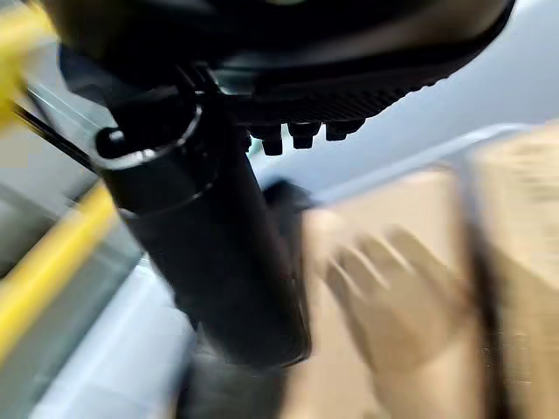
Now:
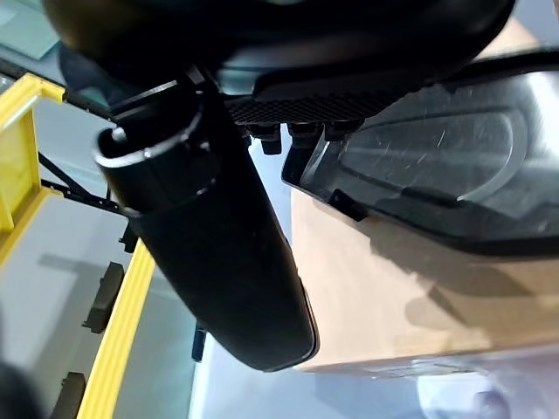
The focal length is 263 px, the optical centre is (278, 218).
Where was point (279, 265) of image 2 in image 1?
on the gripper
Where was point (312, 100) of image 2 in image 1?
on the gripper
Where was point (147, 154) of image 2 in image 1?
on the gripper
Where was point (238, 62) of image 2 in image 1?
on the gripper
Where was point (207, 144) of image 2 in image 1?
on the gripper
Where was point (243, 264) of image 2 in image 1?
on the gripper
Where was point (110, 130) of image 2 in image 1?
on the gripper
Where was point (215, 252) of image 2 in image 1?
on the gripper
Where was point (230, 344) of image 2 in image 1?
on the gripper
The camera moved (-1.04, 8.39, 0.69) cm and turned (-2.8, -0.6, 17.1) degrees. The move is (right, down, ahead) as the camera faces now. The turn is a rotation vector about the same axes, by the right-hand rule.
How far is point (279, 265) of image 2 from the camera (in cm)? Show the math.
Same point in image 1: it moves with the camera, so can't triangulate
Estimated depth ≈ 7.0 cm
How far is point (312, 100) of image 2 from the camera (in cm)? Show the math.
Same point in image 1: it moves with the camera, so can't triangulate
Estimated depth ≈ 6.3 cm
